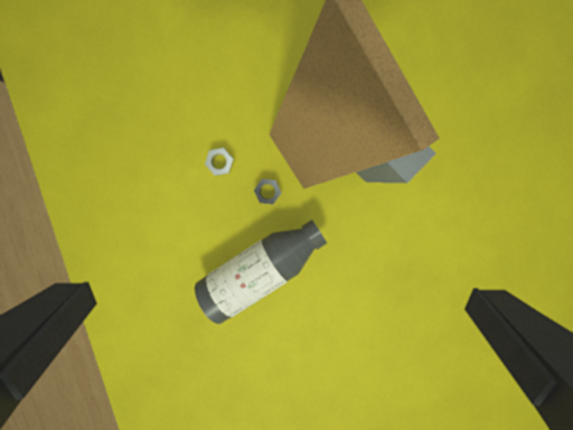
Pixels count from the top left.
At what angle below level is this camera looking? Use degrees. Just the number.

83

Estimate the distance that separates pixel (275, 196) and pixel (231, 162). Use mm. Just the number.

59

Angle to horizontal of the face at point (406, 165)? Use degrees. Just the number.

0

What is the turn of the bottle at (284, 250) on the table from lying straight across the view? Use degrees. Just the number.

33

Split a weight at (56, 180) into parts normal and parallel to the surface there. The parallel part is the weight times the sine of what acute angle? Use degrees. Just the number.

0

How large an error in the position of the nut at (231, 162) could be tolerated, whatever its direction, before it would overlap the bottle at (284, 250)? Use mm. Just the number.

78

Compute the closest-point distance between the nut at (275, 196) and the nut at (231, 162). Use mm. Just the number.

32

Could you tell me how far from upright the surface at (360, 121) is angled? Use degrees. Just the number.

10

